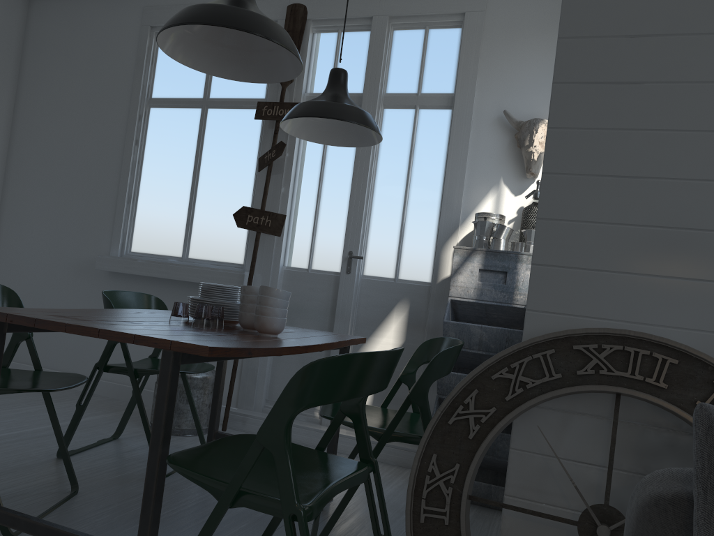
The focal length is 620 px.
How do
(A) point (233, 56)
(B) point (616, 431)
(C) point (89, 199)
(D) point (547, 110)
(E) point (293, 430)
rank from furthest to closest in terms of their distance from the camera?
(C) point (89, 199), (E) point (293, 430), (D) point (547, 110), (A) point (233, 56), (B) point (616, 431)

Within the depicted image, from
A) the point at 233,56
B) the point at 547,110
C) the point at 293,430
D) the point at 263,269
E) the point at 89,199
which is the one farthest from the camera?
the point at 89,199

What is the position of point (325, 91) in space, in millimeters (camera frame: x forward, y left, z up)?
(3822, 192, 1158)

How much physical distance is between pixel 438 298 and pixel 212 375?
1.74 meters

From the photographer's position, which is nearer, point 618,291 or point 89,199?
point 618,291

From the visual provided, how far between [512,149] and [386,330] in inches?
62.6

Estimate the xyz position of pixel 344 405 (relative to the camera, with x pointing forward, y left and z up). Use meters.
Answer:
(2.20, 0.04, -0.45)

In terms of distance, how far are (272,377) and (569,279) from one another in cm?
337

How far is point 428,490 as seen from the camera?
1.91 m

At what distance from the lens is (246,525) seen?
2.93 meters

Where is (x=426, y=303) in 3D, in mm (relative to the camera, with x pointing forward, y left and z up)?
(4546, -510, -182)

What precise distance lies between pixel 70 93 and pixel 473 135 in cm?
385

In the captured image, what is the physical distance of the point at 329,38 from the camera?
16.4 ft

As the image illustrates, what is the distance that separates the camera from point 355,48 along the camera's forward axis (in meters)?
4.90

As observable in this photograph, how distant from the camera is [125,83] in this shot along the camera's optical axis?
5.59 m

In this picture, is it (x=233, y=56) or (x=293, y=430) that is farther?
(x=293, y=430)

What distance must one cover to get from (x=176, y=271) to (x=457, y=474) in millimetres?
3693

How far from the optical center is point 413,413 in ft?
10.6

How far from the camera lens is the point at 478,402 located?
193cm

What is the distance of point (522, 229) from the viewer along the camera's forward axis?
413cm

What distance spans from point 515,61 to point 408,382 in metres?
2.54

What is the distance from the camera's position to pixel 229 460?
1.95 metres

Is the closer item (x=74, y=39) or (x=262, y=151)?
(x=262, y=151)
